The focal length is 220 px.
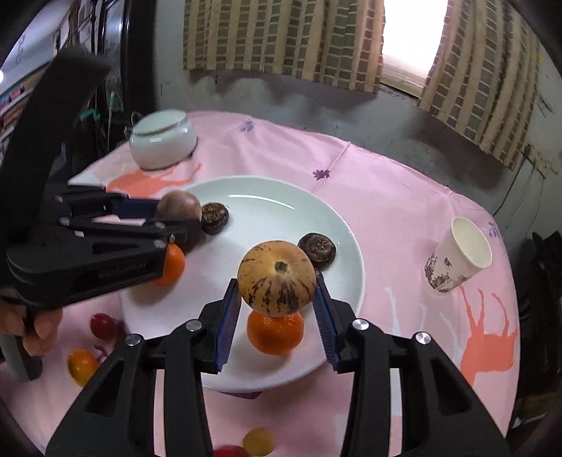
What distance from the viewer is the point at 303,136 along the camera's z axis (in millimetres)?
434

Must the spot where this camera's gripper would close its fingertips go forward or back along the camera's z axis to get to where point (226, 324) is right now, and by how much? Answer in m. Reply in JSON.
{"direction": "back", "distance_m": 0.046}

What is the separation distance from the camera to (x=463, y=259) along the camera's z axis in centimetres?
15.9

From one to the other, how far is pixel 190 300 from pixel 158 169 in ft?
0.894

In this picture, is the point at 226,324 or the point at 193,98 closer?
the point at 226,324

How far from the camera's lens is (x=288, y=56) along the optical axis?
0.614m

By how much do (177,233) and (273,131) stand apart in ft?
1.251

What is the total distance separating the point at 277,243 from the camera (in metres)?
0.116

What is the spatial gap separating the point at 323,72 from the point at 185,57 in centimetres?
70.4

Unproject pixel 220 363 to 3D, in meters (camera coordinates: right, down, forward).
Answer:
(-0.022, 0.050, 0.067)

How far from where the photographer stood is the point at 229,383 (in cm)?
12.8

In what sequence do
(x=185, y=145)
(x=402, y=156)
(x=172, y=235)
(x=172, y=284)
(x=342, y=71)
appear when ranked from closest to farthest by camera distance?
(x=172, y=235), (x=172, y=284), (x=185, y=145), (x=342, y=71), (x=402, y=156)

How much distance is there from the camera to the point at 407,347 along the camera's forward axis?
6.8cm

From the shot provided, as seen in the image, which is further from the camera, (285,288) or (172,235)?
(172,235)

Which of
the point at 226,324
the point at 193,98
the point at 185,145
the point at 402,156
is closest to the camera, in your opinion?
the point at 226,324

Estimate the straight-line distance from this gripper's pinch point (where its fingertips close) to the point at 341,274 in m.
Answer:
0.108

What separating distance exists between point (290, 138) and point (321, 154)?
0.083 metres

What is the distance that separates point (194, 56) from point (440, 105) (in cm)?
108.6

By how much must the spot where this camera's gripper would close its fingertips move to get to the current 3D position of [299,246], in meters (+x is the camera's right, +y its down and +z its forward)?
(0.021, -0.019, 0.097)

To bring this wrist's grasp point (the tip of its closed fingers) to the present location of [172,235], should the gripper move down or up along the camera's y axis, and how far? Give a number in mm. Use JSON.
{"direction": "up", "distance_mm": 32}

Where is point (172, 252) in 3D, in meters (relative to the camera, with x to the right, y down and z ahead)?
(-0.103, 0.023, 0.191)

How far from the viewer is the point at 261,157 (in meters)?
0.367

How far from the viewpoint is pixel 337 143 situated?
0.415 metres

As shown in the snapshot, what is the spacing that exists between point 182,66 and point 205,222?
1.211m

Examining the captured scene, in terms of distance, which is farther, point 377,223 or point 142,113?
point 142,113

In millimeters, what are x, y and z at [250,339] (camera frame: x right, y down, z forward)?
(-22, 88, 157)

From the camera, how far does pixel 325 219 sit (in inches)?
10.02
